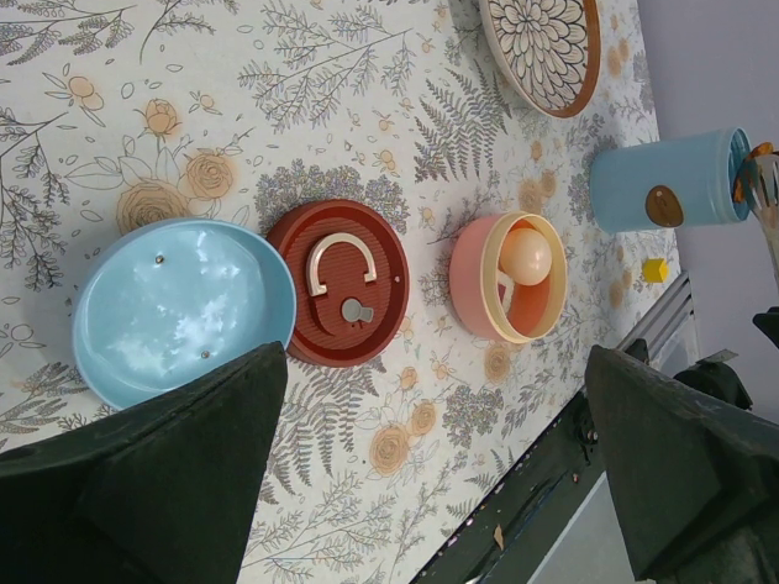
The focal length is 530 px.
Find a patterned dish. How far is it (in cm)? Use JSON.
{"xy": [541, 22], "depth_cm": 55.3}
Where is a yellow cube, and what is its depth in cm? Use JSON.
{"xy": [654, 268], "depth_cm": 75.9}
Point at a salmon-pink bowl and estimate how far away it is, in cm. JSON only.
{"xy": [527, 324], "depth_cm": 49.4}
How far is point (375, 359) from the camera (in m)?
0.406
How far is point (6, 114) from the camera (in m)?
0.245
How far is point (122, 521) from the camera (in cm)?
7.4
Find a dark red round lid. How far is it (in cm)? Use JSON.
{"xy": [338, 245], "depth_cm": 36.1}
